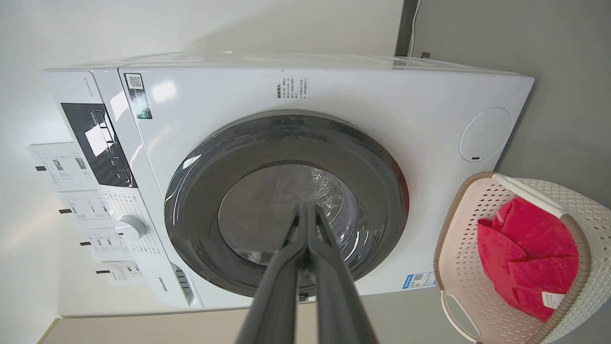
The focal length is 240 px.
Find the distance between the handle at <453, 315> and the surface at <499, 16>. [cm] Answer: The distance is about 65.4 centimetres.
what's the real distance the surface at <205, 176> to the surface at <497, 218>
[cm] Answer: The distance is about 56.2 centimetres.
How far from the camera would you say the handle at <453, 315> is? [cm] Answer: Estimated at 46.7 centimetres.
